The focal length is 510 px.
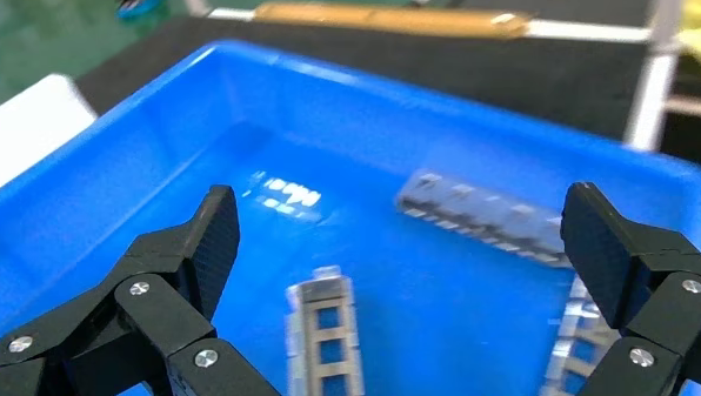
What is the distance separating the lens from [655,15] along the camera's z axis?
1.517 ft

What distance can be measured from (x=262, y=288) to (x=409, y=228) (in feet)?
0.35

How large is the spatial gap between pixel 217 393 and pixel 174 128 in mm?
347

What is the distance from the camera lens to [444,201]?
13.60 inches

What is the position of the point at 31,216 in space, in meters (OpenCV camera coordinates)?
(-0.196, 0.011, 0.322)

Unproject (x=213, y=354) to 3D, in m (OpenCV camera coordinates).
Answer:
(-0.023, 0.026, 0.089)

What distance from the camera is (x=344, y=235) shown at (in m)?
0.35

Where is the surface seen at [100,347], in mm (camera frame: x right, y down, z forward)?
(-48, 29, 101)

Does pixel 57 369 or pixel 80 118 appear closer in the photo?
pixel 57 369

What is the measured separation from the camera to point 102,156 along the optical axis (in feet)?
1.16

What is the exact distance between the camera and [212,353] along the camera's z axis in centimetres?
8.9

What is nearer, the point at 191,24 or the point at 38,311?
the point at 38,311

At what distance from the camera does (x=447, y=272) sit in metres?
0.33

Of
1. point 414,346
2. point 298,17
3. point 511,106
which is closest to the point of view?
point 414,346

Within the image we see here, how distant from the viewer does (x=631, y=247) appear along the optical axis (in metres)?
0.12

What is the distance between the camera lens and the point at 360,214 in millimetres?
366

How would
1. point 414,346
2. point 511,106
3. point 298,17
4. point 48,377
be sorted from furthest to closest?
point 298,17
point 511,106
point 414,346
point 48,377

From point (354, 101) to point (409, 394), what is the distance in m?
0.20

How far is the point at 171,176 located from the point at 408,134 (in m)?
0.19

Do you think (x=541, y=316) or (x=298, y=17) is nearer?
(x=541, y=316)

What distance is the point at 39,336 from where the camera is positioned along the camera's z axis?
9.7cm

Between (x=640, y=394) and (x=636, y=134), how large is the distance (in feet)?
1.25

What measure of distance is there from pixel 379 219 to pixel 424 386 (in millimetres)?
121
